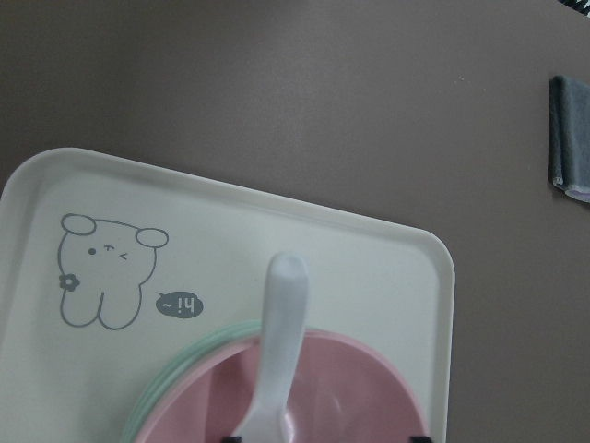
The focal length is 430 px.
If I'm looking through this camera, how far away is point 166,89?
Roughly 280 millimetres from the viewpoint.

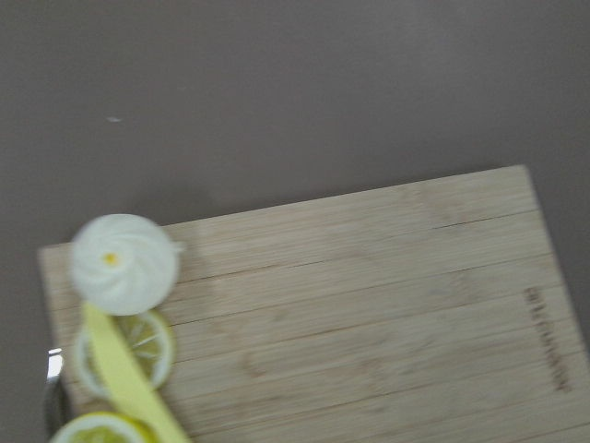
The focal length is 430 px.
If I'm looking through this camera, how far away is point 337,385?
Roughly 269 millimetres from the viewpoint.

